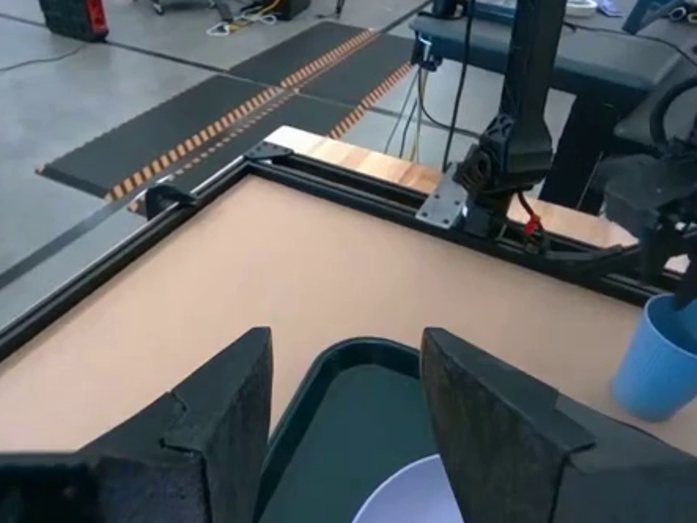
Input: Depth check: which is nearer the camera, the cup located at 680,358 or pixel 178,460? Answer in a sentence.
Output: Of the cup located at 680,358 and pixel 178,460, the camera is closer to pixel 178,460.
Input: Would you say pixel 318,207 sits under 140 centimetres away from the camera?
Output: Yes.
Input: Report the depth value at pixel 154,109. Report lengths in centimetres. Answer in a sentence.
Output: Pixel 154,109 sits 310.6 centimetres from the camera.
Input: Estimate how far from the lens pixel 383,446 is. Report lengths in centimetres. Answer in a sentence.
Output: Looking through the camera, pixel 383,446 is about 50.0 centimetres away.
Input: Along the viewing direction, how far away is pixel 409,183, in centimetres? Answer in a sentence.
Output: The distance from the camera to pixel 409,183 is 84.6 centimetres.
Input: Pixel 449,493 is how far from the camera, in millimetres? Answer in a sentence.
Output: Looking through the camera, pixel 449,493 is about 454 millimetres away.
